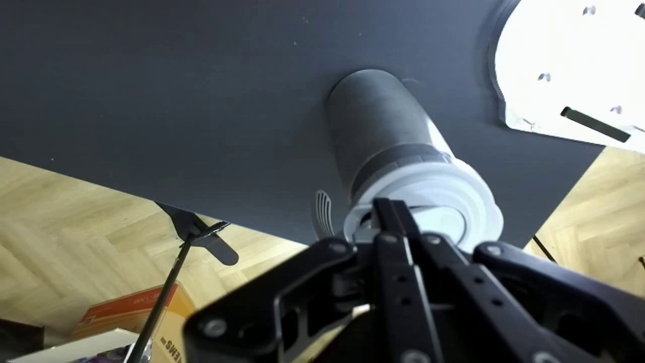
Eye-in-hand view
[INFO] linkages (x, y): (247, 300)
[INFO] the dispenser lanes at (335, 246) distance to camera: no dispenser lanes in view
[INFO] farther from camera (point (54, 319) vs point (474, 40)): point (54, 319)
